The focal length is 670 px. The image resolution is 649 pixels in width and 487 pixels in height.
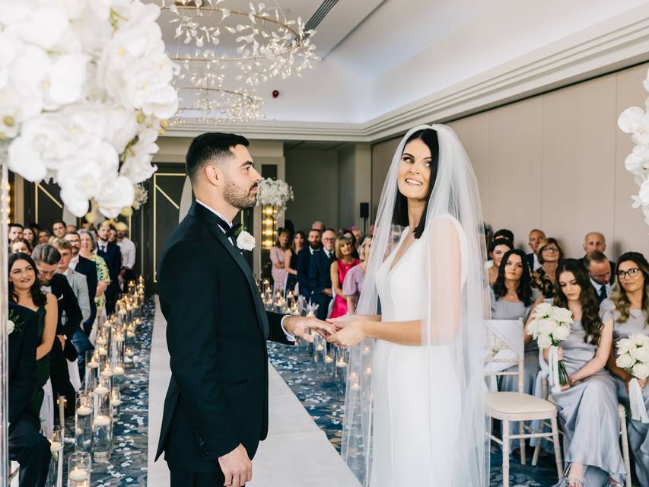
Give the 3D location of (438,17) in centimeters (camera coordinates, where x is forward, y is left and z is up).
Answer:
(1023, -175, 347)

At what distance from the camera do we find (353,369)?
10.9 ft

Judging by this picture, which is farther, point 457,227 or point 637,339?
point 637,339

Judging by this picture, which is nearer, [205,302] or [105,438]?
[205,302]

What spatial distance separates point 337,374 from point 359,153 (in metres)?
9.43

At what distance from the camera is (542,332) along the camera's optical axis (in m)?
4.51

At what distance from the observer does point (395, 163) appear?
9.49 ft

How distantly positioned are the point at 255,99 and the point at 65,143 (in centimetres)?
973

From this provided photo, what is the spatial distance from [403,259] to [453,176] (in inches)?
15.0

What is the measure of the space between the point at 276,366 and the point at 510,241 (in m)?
3.03

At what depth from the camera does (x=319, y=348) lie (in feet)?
25.4

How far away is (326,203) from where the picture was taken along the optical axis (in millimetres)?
17516

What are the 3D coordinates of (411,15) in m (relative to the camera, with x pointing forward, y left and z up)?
(10.57, -1.39, 3.61)

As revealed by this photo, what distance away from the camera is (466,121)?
35.3 ft

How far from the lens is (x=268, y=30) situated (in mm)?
12021

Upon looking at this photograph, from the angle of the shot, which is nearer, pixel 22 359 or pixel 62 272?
pixel 22 359

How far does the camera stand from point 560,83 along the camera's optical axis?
8.00m

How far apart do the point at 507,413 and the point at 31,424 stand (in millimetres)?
2784

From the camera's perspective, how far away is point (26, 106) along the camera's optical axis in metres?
1.03

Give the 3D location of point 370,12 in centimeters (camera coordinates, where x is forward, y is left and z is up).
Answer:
(1097, -76, 380)

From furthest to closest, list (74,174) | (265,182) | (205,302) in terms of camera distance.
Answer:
(265,182)
(205,302)
(74,174)

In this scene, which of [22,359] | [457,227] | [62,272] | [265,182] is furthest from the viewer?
[265,182]

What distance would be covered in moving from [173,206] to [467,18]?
28.7 feet
